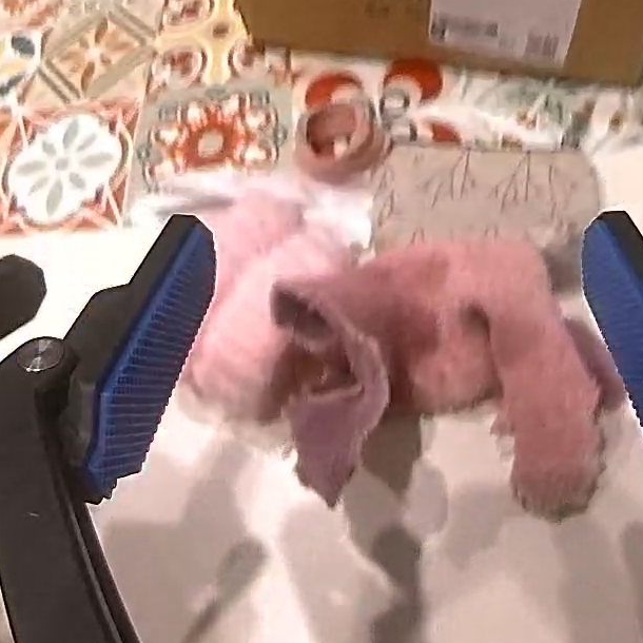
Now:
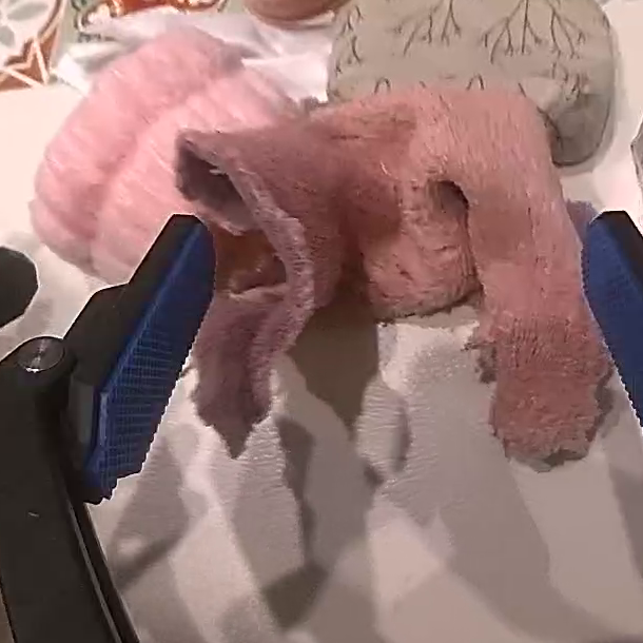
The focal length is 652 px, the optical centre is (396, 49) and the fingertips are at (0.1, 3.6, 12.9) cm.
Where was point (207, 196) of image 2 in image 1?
[293, 324]
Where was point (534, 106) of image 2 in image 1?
[537, 248]
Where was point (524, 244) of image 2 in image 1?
[532, 352]
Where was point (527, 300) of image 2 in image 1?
[536, 392]
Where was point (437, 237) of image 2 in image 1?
[466, 350]
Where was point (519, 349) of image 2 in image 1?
[530, 428]
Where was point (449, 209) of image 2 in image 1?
[475, 329]
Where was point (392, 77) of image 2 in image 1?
[425, 228]
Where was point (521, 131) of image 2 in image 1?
[528, 268]
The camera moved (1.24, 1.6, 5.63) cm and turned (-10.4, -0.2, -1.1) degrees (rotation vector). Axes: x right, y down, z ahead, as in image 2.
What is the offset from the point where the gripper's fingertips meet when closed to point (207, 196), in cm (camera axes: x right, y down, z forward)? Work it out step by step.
Match in image 1: (293, 324)
Lens distortion: noticeable, but triangulation still works here
Corrected for the turn = (293, 324) rotated by (10.4, 0.2, 1.1) degrees = (297, 191)
Disparity in x = 297 - 207 = 90 px
Pixels from centre = 297 - 396 = -99 px
Depth = (focal length * move right - pixels from centre * move ahead) / disparity = (652 * 1.24 - (-99) * 5.63) / 90 = (808.48 - (-557.37)) / 90 = 1365.85 / 90 = 15.2 cm
Right of the camera: about -4.6 cm
Down from the camera: about 3.6 cm
From the fingertips = (right, down, depth) - fingertips = (-4.6, 3.6, 15.2) - (0.1, 3.6, 12.9) = (-4.7, 0.0, 2.3) cm
Would the fingertips close on that exact spot? no
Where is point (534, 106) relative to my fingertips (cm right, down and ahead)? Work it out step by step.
Match in image 1: (537, 248)
Lens distortion: too large to triangulate
Depth: about 17.5 cm
Right of the camera = (x - centre x) * depth / focal length = (534 - 396) * 17.5 / 652 = 3.7 cm
Down from the camera = (y - centre y) * depth / focal length = (106 - 49) * 17.5 / 652 = 1.5 cm
From the fingertips = (right, down, depth) - fingertips = (3.7, 1.5, 17.5) - (0.1, 3.6, 12.9) = (3.6, -2.1, 4.6) cm
Would the fingertips close on that exact spot? no
